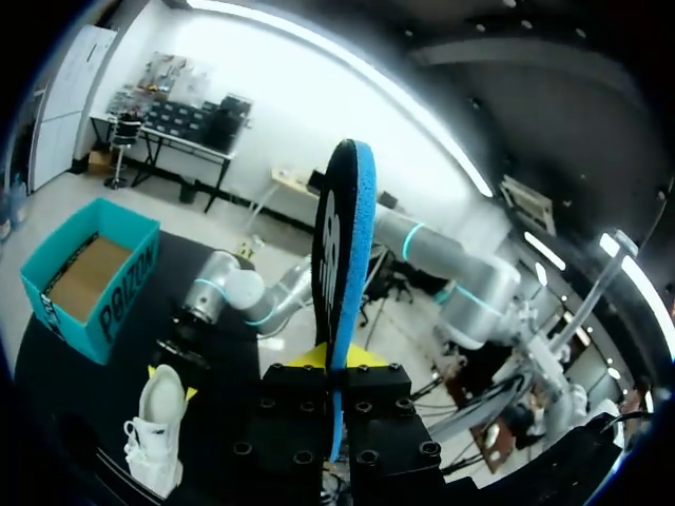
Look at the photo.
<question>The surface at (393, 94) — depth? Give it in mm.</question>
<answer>About 2289mm from the camera.</answer>
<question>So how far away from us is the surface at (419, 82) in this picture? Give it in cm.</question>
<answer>220.3cm or so.</answer>
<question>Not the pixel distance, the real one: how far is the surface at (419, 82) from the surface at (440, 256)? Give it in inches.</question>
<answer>Somewhere around 123.2in.</answer>
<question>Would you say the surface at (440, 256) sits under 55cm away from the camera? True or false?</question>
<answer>True.</answer>
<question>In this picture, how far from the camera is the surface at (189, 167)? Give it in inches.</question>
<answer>About 91.1in.</answer>
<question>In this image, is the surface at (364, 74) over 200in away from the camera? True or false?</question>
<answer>False.</answer>
